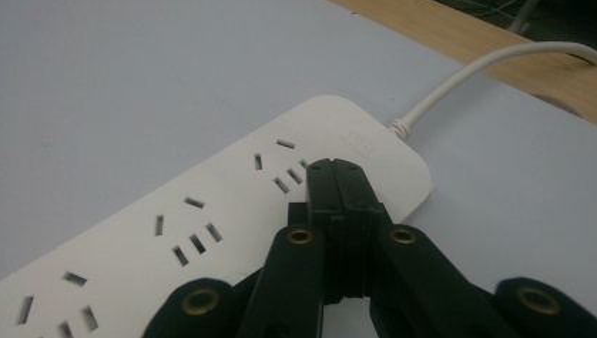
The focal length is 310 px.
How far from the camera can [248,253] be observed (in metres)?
0.103

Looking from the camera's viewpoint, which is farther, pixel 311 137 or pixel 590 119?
pixel 590 119

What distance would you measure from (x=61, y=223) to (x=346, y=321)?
131 mm

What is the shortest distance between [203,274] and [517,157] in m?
0.168

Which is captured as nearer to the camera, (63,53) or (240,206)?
(240,206)

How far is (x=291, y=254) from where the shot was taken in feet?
0.214

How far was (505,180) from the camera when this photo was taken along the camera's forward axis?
0.158m

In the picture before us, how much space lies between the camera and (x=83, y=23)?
22.4cm

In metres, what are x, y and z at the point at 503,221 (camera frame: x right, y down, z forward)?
(0.097, 0.025, 0.146)

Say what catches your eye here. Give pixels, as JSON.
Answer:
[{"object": "cord", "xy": [479, 67]}]

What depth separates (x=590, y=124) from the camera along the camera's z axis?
181 mm

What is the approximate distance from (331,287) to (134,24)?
0.777ft

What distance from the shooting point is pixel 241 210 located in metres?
0.111

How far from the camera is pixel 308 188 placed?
0.085 m

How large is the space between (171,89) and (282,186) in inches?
4.53

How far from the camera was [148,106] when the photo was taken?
0.591 feet

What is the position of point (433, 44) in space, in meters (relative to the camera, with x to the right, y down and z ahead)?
(0.109, -0.100, 0.248)

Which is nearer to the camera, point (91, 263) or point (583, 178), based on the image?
point (91, 263)
